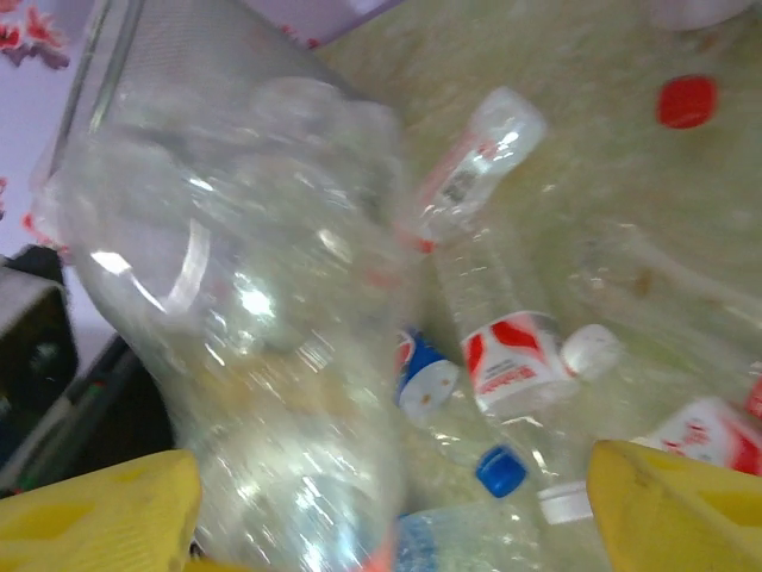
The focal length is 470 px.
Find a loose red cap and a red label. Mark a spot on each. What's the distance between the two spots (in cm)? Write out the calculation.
Loose red cap: at (687, 100), depth ~ 26.6 cm
Red label: at (506, 346), depth ~ 29.1 cm
Gap in the image plane ~ 17.6 cm
Depth gap = 29.1 - 26.6 = 2.5 cm
Straight-line distance = sqrt(gap in the image plane**2 + depth gap**2) = sqrt(17.6**2 + 2.5**2) = 17.8 cm
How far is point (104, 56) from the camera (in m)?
0.311
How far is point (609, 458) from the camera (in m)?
0.084
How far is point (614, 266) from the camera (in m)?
0.315
